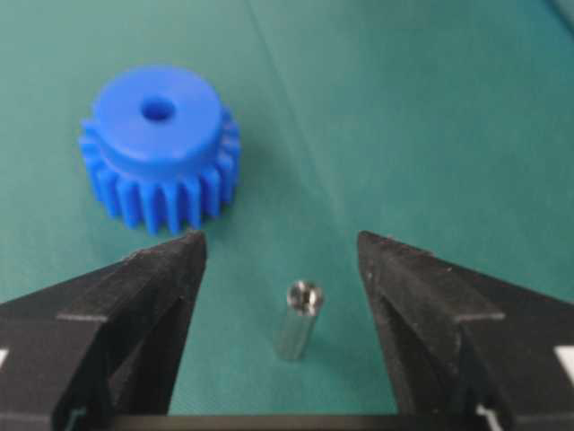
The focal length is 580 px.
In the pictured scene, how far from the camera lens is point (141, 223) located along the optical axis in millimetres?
252

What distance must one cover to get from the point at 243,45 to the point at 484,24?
0.148 meters

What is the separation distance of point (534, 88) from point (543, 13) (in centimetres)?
7.0

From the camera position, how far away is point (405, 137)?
0.294 metres

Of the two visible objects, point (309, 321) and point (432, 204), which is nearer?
point (309, 321)

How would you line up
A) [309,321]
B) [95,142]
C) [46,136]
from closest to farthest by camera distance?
[309,321], [95,142], [46,136]

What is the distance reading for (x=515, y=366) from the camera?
0.076 m

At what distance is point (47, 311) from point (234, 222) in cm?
17.0

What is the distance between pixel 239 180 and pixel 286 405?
10.5cm

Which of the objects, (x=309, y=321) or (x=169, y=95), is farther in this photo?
(x=169, y=95)

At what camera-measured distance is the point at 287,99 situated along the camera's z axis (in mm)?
301

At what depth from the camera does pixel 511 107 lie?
31.4 centimetres

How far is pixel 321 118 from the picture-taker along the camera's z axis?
296 mm

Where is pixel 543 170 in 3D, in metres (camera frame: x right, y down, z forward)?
(0.130, -0.027, 0.291)

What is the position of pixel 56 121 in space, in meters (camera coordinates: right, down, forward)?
(-0.108, -0.049, 0.277)

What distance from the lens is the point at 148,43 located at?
0.312 m

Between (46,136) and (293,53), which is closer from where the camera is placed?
(46,136)

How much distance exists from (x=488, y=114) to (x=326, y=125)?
0.089 meters

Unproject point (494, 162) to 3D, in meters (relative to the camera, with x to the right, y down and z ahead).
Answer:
(0.106, -0.031, 0.291)

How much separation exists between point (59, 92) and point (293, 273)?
14.9 centimetres

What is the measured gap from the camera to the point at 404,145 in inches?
11.48

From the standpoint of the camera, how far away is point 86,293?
0.316 feet

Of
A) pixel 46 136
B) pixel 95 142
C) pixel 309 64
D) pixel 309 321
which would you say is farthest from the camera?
pixel 309 64
